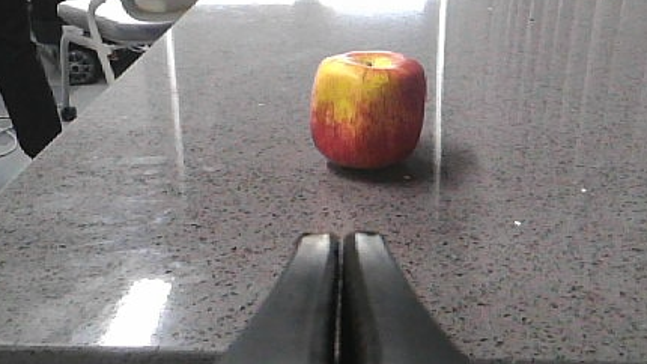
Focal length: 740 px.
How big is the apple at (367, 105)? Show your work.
Actual size ≈ 7.2 cm
Edge pixels: (367, 51), (367, 169)
Size in pixels = 169 - 51 = 118 px
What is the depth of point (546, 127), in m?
0.50
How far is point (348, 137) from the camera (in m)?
0.42
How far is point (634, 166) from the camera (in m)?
0.44
